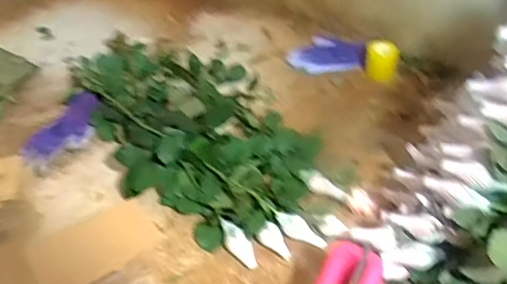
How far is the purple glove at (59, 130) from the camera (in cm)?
97.3
